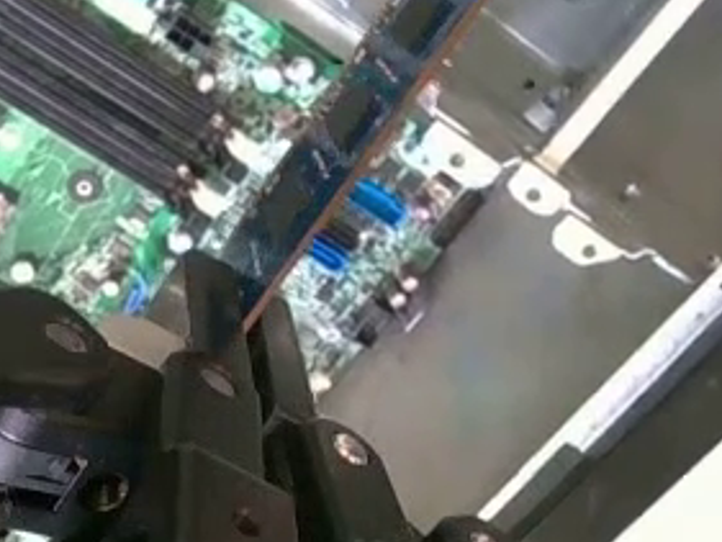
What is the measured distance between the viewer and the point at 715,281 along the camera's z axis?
220 mm

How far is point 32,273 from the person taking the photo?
1.149 ft

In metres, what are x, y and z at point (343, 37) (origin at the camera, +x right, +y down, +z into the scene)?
(-0.007, -0.078, 0.349)

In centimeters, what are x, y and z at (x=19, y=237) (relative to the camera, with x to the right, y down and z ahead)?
(-12.1, -1.2, 34.8)

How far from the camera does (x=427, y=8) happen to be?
0.148m

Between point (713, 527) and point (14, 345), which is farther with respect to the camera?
point (713, 527)

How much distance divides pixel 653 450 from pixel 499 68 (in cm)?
17.5

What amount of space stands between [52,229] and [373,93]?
0.750 feet

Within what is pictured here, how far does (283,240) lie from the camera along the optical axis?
149 mm

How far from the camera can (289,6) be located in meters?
0.341

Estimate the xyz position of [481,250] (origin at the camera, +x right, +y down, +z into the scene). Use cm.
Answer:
(4.0, -0.7, 35.8)

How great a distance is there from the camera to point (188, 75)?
333mm

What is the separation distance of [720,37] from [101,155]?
19.0 cm

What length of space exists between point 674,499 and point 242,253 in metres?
0.127

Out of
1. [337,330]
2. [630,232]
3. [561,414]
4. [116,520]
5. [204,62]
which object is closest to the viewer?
[116,520]

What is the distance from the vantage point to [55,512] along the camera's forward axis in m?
0.104

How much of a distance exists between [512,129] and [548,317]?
0.095 meters

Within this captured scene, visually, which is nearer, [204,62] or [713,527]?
[204,62]

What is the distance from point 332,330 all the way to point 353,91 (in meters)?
0.234

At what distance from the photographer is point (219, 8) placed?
327mm

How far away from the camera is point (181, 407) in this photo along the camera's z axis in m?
0.109

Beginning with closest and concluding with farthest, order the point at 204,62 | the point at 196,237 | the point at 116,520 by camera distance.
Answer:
the point at 116,520
the point at 204,62
the point at 196,237

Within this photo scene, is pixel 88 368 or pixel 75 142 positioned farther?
pixel 75 142
